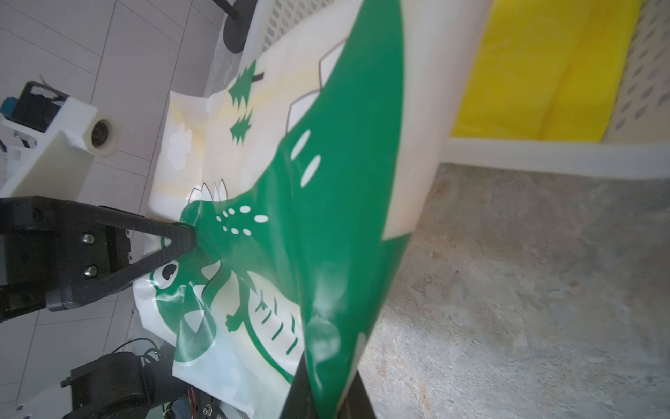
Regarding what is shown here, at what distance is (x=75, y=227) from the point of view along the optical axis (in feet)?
0.533

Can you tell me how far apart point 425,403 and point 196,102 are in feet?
1.071

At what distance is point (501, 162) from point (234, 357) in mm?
192

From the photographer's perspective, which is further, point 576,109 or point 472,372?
point 472,372

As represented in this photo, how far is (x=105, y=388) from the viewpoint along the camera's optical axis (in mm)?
332

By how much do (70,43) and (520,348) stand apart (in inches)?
32.51

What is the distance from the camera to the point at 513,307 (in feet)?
0.630

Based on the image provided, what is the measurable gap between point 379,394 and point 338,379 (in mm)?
215

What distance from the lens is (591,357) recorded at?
164 mm

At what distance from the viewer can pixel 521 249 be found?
19.5cm

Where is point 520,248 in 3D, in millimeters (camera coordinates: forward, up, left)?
(195, -24, -161)

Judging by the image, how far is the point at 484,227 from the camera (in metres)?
0.211

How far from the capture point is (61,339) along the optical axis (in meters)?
0.535

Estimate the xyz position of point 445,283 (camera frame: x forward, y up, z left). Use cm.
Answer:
(22.2, -5.8, -11.3)

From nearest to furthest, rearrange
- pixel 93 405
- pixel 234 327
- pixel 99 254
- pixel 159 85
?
pixel 234 327
pixel 99 254
pixel 93 405
pixel 159 85

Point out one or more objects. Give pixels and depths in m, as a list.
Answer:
- white perforated basket [543, 152]: 0.116 m
- folded yellow raincoat [543, 72]: 0.179 m

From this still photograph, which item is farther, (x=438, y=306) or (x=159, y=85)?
(x=159, y=85)

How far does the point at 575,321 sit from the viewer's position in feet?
0.561
